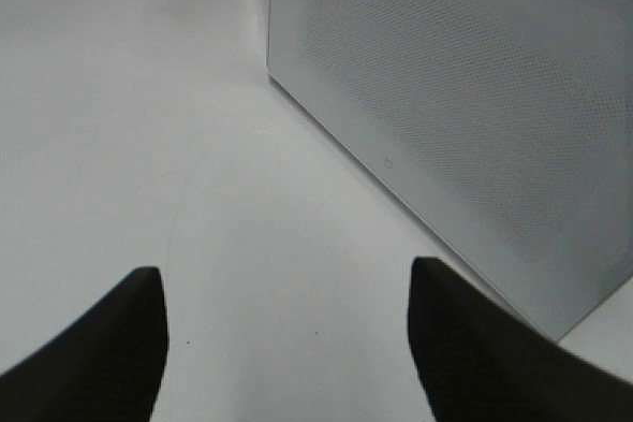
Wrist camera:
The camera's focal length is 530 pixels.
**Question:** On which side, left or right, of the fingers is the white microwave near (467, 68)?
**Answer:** Right, I think.

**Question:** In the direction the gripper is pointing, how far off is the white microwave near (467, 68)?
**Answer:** Roughly 19.8 cm ahead of the tips.

